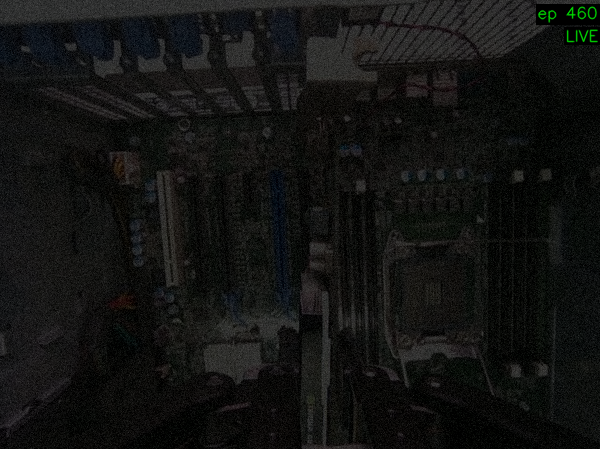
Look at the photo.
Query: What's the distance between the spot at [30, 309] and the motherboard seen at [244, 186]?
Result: about 148 millimeters
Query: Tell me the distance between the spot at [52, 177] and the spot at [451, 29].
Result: about 224 millimeters
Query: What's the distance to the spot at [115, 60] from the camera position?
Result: about 166 millimeters
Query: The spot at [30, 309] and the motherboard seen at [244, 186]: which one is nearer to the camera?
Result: the spot at [30, 309]
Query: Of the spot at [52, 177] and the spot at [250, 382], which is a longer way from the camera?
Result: the spot at [52, 177]
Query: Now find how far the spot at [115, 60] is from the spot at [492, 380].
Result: about 334 millimeters
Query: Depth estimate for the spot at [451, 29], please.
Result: about 171 millimeters
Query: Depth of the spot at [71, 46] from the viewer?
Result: about 164 millimeters
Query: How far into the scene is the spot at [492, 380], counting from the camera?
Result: about 292 millimeters
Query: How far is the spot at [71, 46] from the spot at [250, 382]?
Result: about 164 millimeters
